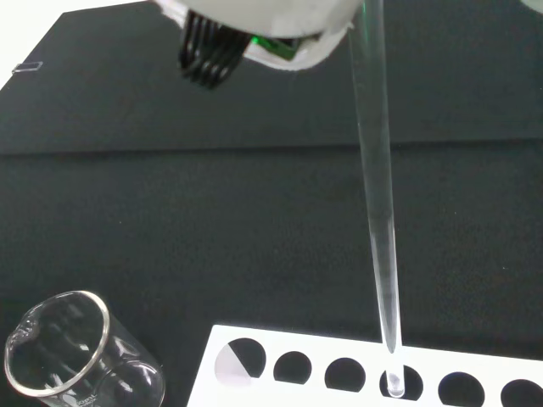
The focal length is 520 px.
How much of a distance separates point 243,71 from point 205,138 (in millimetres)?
120

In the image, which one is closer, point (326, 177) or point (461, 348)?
point (461, 348)

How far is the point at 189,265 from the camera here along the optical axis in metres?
0.465

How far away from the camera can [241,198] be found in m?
0.503

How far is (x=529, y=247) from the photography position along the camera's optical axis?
1.316 feet

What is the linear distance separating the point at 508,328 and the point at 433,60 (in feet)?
1.048

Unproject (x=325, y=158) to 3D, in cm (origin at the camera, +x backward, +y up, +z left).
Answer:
(-51.2, 4.5, -5.1)

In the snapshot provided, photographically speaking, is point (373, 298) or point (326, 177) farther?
point (326, 177)

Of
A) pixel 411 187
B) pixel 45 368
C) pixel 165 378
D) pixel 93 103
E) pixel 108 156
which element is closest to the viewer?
pixel 45 368

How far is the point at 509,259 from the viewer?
0.398 m

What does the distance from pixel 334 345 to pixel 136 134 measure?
411mm

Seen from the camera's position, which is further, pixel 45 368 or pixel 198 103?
pixel 198 103

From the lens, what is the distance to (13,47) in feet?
2.736

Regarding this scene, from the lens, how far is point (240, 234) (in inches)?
18.69

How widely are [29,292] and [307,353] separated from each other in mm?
318

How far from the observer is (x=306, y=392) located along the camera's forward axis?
0.272m

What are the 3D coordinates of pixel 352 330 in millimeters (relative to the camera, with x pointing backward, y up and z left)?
(-390, -95, -59)

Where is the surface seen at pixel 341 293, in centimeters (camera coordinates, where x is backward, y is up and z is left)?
(-41.2, -7.1, -5.4)

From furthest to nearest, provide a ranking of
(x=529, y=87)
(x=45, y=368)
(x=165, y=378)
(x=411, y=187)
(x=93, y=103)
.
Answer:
1. (x=93, y=103)
2. (x=529, y=87)
3. (x=411, y=187)
4. (x=165, y=378)
5. (x=45, y=368)

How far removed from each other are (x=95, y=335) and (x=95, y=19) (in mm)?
622

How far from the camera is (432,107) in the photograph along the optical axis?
52.4 centimetres

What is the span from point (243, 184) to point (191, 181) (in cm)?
5.9

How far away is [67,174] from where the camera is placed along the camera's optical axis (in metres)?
0.588
